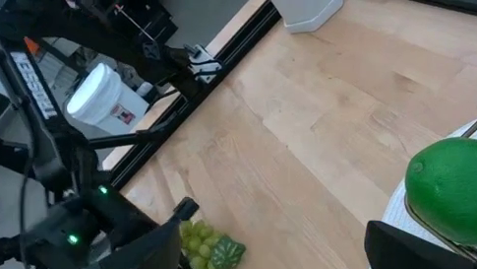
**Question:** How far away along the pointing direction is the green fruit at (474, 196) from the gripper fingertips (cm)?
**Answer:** Moving straight along its axis, the tool tip reaches the level of the green fruit at (474, 196) after 7.6 cm.

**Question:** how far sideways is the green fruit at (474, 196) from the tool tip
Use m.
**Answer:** With respect to the gripper tips, the lateral displacement of the green fruit at (474, 196) is 0.128 m to the right.

